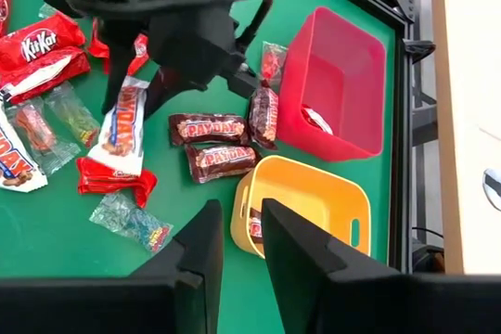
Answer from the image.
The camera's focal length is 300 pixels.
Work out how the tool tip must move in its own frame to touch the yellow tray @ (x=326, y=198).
Shift 137 mm to the right, 117 mm down and 248 mm forward.
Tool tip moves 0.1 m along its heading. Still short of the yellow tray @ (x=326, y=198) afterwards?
yep
